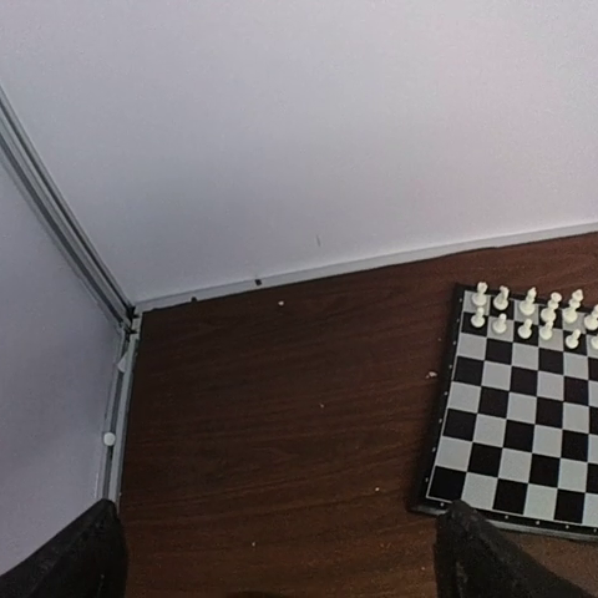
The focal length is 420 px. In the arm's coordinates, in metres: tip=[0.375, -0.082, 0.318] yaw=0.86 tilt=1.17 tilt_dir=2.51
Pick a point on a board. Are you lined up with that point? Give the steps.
Board: pixel (543, 439)
Spot straight below the gripper: (343, 595)
Gap right in the picture ≈ 0.212 m
Gap up in the picture ≈ 0.117 m
Picture right, in the arm's axes = (cos(yaw), sin(yaw)) = (cos(0.86), sin(0.86)) = (0.652, 0.758)
Picture up, in the arm's axes = (-sin(yaw), cos(yaw)) = (-0.758, 0.652)
Move = gap right × picture right + gap up × picture up = 0.212 × (0.652, 0.758) + 0.117 × (-0.758, 0.652) = (0.050, 0.237) m
New position = tip + move = (0.375, -0.082) + (0.050, 0.237) = (0.425, 0.155) m
Distance to move = √(0.050² + 0.237²) = 0.242 m
Lined up (within 0.02 m)? 0.242 ≥ 0.02, so no
